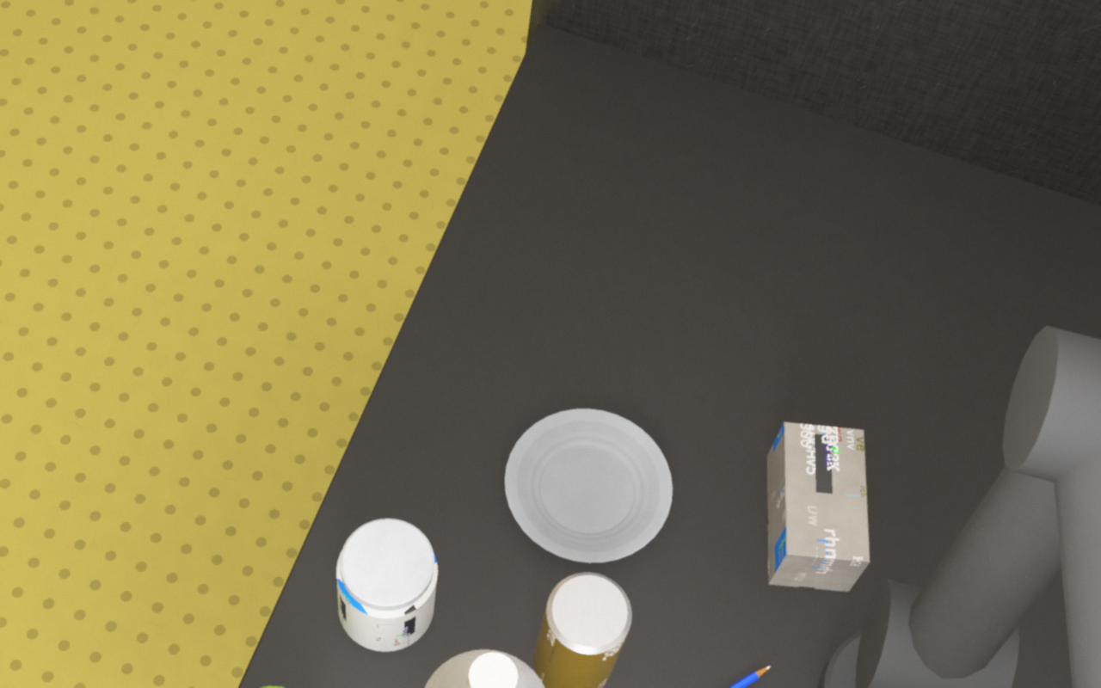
Prompt: What depth does the camera see the jar near (386, 585) at? A rough figure will do.
Response: About 1.2 m

Prompt: What's the additional depth of the point at (649, 243) compared with the can near (581, 632)? A rough figure will do.
Response: About 0.3 m

Prompt: How far is it from the plate near (588, 485) over to the point at (649, 243)? A rough figure will do.
Response: About 0.3 m

Prompt: Find the distance between the jar near (386, 585) and the box near (817, 507). A rough figure will do.
Response: About 0.4 m

Prompt: The point at (376, 687): more than 2.4 m from the lens or not?
Response: No

Prompt: Can you tell how far the plate near (588, 485) is from the camera? A rough figure will do.
Response: About 1.4 m

Prompt: Could you estimate how far the box near (817, 507) is from the camera? A rough figure will do.
Response: About 1.3 m

Prompt: Please tell me the depth of the point at (550, 472) as seen from the camera. A rough figure will do.
Response: About 1.4 m

